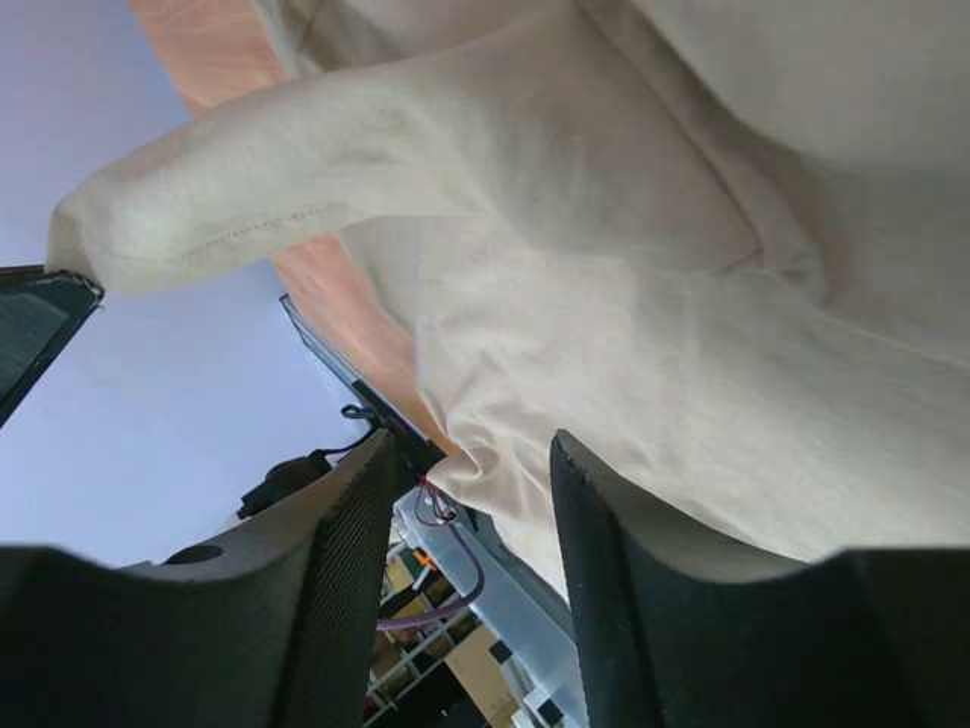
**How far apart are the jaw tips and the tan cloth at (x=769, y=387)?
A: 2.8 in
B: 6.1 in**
A

